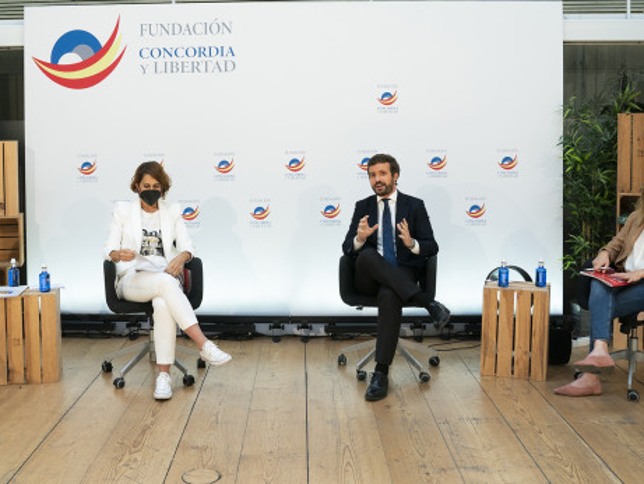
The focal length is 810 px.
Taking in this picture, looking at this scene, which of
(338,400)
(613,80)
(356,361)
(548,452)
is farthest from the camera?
(613,80)

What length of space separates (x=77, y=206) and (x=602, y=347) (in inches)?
146

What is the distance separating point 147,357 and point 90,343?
700mm

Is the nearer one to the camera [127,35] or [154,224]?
[154,224]

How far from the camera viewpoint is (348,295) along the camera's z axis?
4827 mm

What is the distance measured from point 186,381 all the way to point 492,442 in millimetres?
1761

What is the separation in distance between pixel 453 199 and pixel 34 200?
3.07m

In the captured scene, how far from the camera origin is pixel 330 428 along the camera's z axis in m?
3.74

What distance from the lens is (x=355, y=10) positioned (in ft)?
19.0

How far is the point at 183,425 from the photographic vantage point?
12.3 ft

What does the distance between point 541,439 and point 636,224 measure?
66.7 inches

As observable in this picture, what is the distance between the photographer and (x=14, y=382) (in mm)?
4499

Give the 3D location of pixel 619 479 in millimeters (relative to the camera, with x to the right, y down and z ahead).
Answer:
(1133, 903, 3136)

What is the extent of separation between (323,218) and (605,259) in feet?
6.57

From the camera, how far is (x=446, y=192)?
5.88 meters

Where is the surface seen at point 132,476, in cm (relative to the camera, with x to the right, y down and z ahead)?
(-74, 91, 310)

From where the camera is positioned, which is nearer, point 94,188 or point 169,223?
point 169,223

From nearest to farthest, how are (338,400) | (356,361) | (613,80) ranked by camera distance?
(338,400)
(356,361)
(613,80)

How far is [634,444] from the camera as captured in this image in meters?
3.56

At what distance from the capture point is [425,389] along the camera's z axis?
176 inches

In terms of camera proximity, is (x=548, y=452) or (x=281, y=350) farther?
(x=281, y=350)

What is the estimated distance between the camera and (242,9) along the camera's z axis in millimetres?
5798

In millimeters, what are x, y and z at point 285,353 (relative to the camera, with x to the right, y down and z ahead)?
(-243, 742, 5377)
